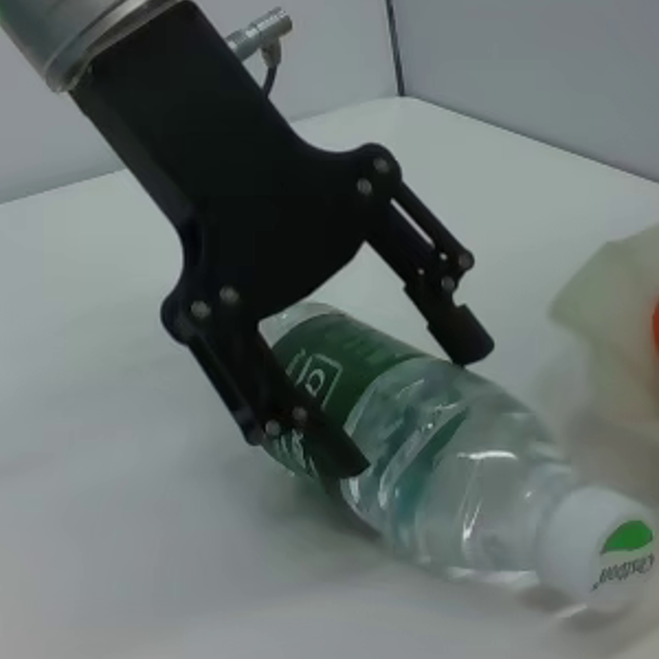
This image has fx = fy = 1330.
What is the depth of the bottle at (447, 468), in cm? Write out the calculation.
Actual span ≈ 6.1 cm
Endpoints: (404, 556), (491, 383)
Span in the image = √((491 - 404)² + (556 - 383)²) = 194 px
Distance from the camera = focal length × actual span / span in the image = 1330 × 6.1 / 194 = 41.8 cm
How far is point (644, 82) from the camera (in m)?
0.705
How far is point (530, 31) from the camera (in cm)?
78.9
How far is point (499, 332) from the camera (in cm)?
58.2
